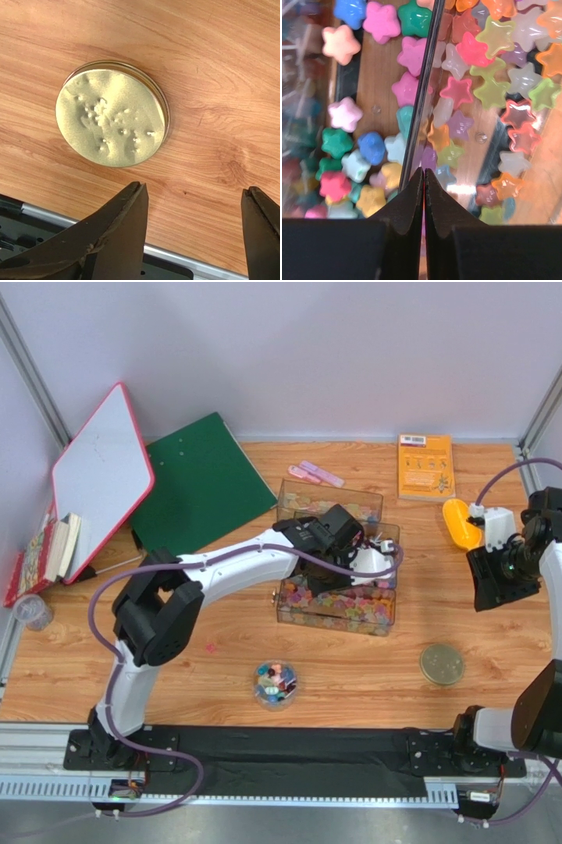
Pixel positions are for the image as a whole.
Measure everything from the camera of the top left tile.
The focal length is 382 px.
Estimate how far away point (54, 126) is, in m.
0.302
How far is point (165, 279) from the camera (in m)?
0.374
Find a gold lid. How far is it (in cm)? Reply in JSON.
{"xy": [111, 115], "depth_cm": 27.9}
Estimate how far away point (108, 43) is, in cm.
26.2
